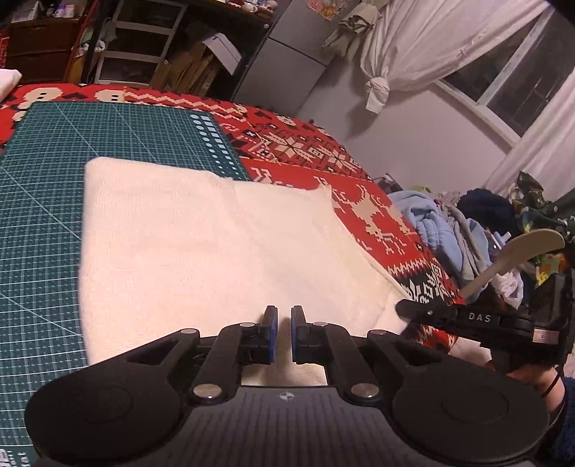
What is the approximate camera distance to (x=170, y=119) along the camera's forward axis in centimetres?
31.3

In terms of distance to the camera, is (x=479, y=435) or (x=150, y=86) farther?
(x=150, y=86)

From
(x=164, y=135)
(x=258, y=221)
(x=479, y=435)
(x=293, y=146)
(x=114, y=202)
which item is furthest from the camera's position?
(x=293, y=146)

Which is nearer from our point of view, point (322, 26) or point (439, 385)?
point (439, 385)

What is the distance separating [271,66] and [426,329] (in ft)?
5.34

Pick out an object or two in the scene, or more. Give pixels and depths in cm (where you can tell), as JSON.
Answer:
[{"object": "green cutting mat", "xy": [54, 172]}, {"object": "red patterned blanket", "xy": [309, 155], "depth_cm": 46.0}, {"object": "cream knit garment", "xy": [201, 237], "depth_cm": 17.8}]

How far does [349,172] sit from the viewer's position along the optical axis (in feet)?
1.65

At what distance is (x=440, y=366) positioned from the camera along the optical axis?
6.4 cm

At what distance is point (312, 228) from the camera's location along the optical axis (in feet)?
0.91

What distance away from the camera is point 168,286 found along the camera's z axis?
0.460 feet

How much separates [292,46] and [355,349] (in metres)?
1.72

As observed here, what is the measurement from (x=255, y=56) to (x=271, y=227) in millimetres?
1504

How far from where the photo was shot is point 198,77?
1.25m

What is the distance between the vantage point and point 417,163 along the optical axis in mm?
1231

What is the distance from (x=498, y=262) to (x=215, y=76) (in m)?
1.67

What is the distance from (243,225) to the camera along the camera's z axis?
21.6 cm

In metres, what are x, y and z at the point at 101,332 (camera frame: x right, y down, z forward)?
(-0.092, 0.041, 0.104)

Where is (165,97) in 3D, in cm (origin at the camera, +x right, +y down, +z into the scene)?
(-20.6, -25.9, 36.2)
